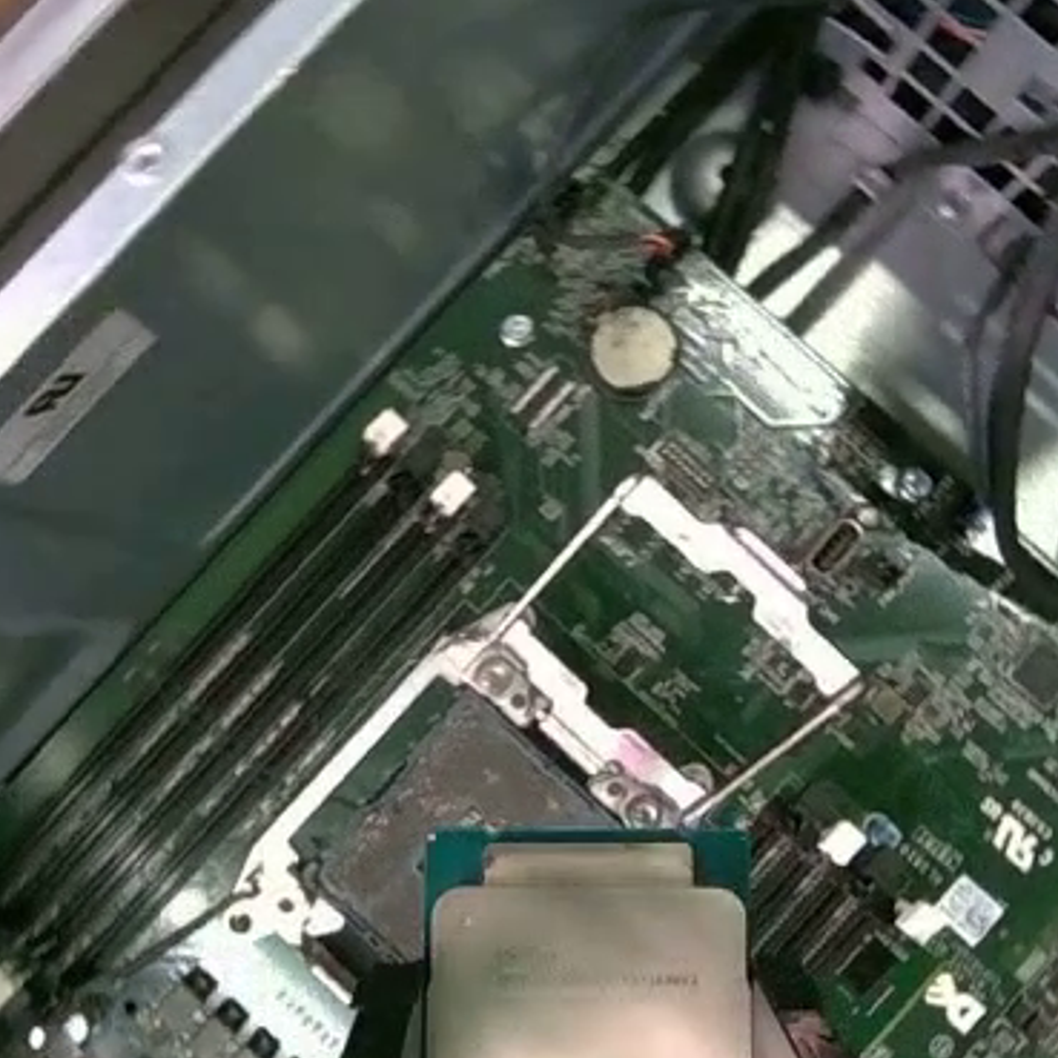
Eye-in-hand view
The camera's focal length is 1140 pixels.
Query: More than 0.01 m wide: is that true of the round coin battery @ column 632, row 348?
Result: yes
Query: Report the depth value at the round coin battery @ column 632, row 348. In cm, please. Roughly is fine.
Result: Somewhere near 27 cm.
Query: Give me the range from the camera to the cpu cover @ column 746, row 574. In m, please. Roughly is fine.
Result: Around 0.27 m.
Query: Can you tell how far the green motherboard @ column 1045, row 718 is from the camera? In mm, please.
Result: Close to 265 mm.
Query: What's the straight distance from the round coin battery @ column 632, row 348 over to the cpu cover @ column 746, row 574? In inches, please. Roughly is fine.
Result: 2 in
